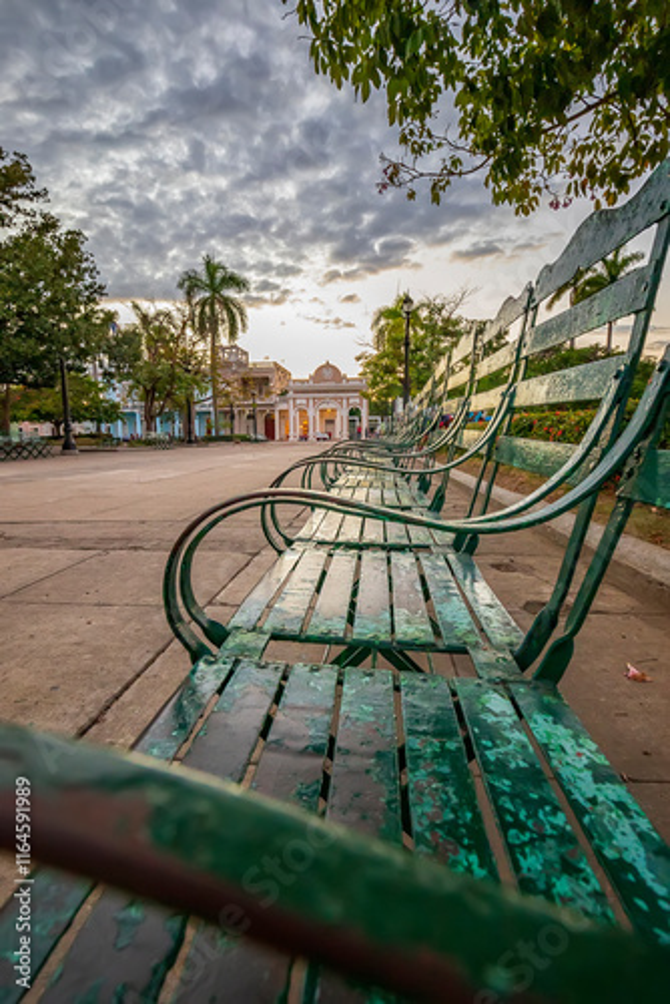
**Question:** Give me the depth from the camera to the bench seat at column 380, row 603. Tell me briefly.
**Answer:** About 921mm from the camera.

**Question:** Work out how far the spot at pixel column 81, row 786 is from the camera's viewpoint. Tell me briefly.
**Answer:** Somewhere near 617mm.

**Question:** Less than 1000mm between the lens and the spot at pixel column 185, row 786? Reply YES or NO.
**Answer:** YES

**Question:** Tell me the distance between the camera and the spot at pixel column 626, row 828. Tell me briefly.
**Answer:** Depth: 731mm.

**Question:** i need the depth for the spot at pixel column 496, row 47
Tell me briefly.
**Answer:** Maybe 1213mm.

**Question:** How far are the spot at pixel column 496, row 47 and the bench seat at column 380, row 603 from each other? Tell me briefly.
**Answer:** 1109mm or so.

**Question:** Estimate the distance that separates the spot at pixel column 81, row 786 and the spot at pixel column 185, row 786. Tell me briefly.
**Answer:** Somewhere around 103mm.

